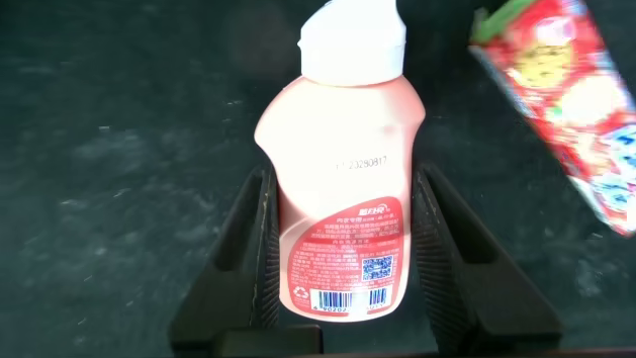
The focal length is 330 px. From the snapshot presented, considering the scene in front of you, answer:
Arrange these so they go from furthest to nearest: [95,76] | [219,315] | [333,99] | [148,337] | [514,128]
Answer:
[148,337], [514,128], [95,76], [333,99], [219,315]

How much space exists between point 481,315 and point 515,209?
11.9 centimetres

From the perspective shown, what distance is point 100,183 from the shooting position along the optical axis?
146 mm

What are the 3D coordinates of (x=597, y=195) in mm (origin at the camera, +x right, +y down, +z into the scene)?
(127, 8, 149)

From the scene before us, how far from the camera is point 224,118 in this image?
13.5 centimetres

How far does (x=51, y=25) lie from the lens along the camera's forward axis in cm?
11.7

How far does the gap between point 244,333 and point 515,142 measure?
142 millimetres

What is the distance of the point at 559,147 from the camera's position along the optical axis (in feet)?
0.450

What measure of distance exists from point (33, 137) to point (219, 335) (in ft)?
0.434

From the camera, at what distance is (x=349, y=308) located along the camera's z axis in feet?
0.376

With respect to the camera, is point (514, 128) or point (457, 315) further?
point (514, 128)

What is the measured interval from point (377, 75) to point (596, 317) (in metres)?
0.219

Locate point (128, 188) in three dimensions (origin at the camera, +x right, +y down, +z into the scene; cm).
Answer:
(-8.7, 0.4, 14.7)

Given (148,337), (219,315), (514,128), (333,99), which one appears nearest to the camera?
(219,315)

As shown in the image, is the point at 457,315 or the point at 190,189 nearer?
the point at 457,315

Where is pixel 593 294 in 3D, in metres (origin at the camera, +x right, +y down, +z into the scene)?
(0.161, 0.068, 0.192)

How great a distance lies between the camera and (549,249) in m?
0.176

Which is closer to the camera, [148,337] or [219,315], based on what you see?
[219,315]

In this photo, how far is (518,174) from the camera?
0.510ft

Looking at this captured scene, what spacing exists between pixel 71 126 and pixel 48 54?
0.029 m

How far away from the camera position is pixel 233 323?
0.220ft

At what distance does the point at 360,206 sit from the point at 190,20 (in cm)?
9.1

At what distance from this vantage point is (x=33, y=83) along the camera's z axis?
0.125m
